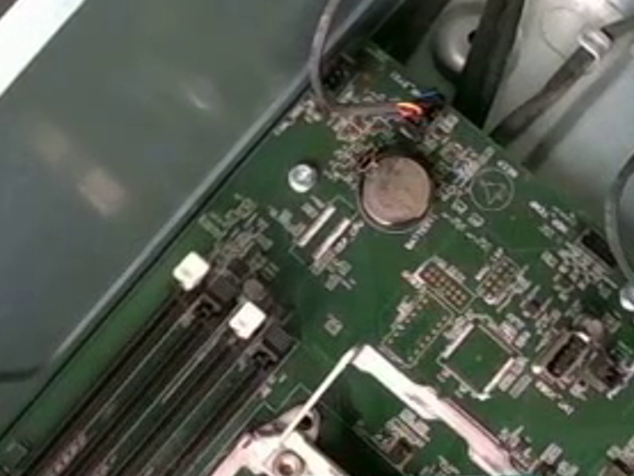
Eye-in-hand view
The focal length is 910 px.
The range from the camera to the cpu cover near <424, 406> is 10.0 inches.
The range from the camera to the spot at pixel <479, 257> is 10.2 inches.
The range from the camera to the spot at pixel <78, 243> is 8.4 inches.
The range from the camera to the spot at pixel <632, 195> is 10.6 inches.
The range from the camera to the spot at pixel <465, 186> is 10.3 inches.
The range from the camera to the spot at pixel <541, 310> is 10.0 inches.
